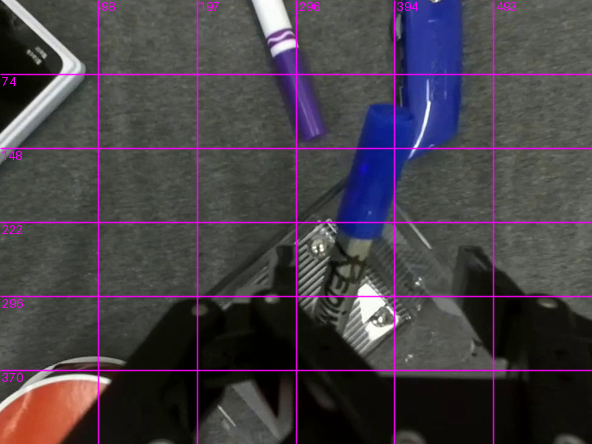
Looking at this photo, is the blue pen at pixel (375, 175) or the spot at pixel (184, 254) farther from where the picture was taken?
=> The spot at pixel (184, 254)
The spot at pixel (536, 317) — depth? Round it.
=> 11 cm
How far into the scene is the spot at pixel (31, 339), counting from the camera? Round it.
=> 23 cm
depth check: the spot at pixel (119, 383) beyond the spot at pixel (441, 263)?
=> No
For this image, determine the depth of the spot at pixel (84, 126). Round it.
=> 23 cm
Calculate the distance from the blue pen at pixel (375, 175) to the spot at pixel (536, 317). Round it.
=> 6 cm
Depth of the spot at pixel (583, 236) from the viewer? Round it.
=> 26 cm
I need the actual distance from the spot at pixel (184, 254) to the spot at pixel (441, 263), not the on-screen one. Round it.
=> 14 cm
